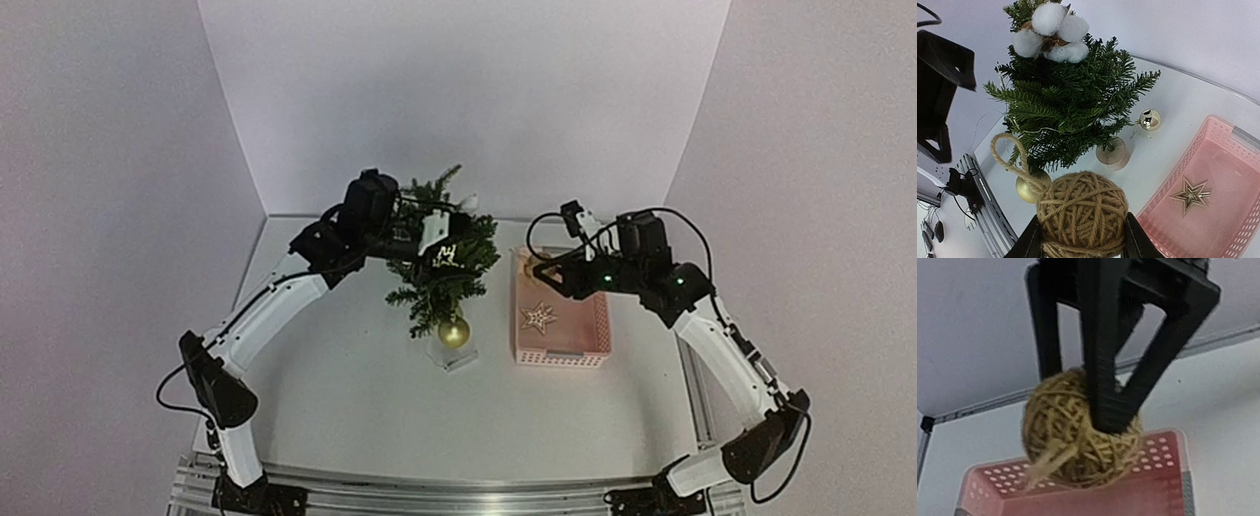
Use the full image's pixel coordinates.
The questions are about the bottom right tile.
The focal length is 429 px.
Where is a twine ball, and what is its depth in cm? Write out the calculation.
Location: (1080, 431)
Edges: (1082, 369), (1082, 486)
Size in the image = 486 - 369 = 117 px
Real size ≈ 5.1 cm
Distance = focal length × real size / size in the image = 429 × 5.1 / 117 = 18.7 cm
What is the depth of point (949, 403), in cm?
80.9
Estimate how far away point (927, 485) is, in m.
0.687
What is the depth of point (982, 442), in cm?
71.2
